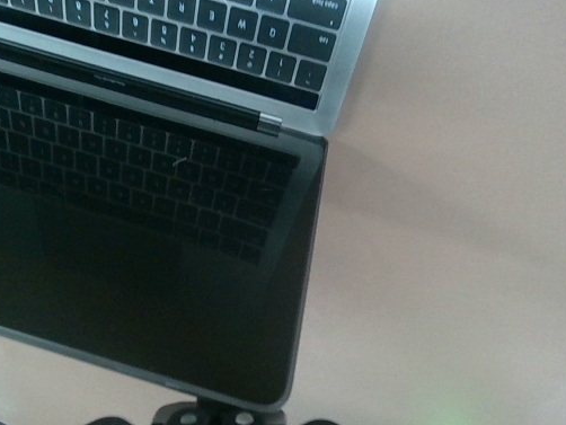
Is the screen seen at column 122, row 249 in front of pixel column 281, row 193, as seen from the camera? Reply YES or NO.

YES

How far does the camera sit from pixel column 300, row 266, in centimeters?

18.0 centimeters, roughly.

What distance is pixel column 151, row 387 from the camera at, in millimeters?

It's about 486 millimeters away.

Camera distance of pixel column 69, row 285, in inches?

I'd say 5.7 inches.

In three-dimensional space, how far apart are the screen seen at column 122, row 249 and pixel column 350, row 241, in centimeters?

It comes to 20.9 centimeters.

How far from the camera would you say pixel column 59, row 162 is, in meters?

It's roughly 0.202 meters from the lens.

